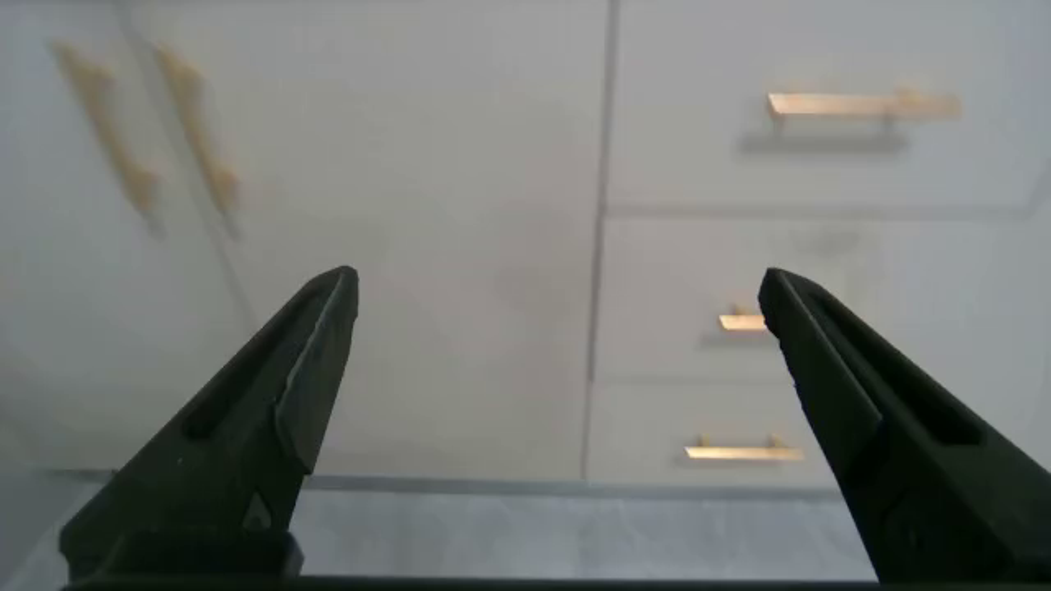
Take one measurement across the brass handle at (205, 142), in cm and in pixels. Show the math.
True size ~ 14.8 cm
Edges: (173, 53), (229, 206)
Apparent size = sqrt((229 - 173)**2 + (206 - 53)**2) = 163 px
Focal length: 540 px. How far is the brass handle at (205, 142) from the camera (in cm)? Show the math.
Distance = focal length * true size / apparent size = 540 * 14.8 / 163 = 49.0 cm
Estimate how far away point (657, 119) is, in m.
0.50
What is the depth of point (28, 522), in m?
0.83
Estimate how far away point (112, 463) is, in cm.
82.2
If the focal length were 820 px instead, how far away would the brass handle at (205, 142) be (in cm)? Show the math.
Distance = focal length * true size / apparent size = 820 * 14.8 / 163 = 74.5 cm
